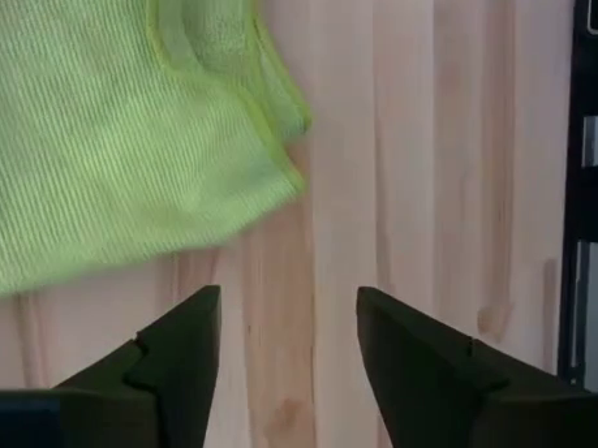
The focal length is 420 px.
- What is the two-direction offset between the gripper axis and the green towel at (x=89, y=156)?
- You'd move 7.8 cm to the left and 2.4 cm up.
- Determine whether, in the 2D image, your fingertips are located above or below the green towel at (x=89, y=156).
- The fingertips appear below the green towel at (x=89, y=156) in the 2D image.
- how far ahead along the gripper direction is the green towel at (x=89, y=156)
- About 7.8 cm.
